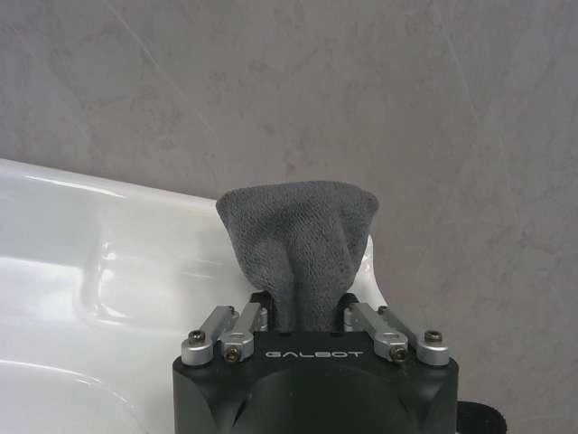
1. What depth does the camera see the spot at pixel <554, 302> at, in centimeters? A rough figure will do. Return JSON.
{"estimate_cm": 41}
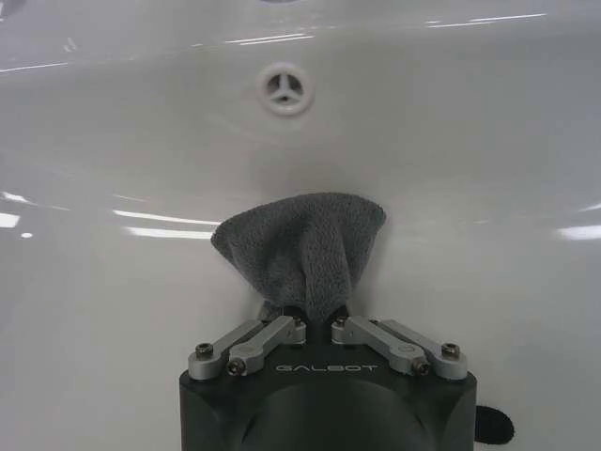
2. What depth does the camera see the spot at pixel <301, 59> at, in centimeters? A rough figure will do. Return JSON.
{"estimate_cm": 18}
